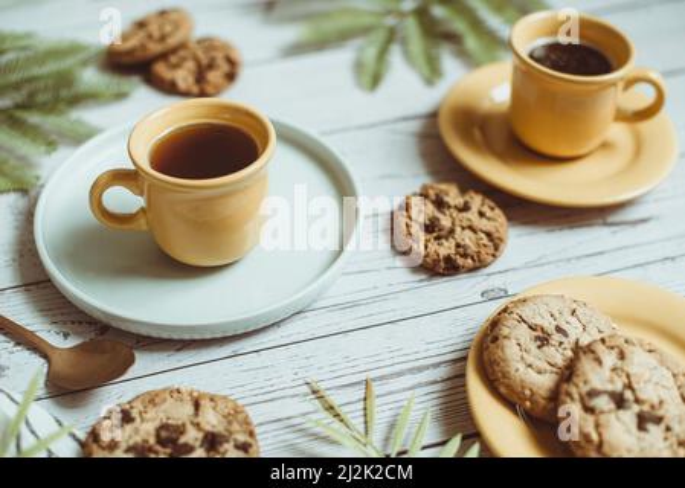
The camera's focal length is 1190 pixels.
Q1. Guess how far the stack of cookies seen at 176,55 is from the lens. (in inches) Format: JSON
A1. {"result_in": 33.6}

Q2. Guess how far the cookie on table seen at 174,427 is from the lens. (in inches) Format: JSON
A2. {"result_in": 24.2}

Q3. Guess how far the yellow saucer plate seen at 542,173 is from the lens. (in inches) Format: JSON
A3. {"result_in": 30.4}

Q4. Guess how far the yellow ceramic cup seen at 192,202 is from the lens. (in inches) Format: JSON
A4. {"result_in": 25.8}

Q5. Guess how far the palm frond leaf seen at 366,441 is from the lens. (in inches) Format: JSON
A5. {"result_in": 24.9}

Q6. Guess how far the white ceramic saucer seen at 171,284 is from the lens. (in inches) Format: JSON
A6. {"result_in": 27.2}

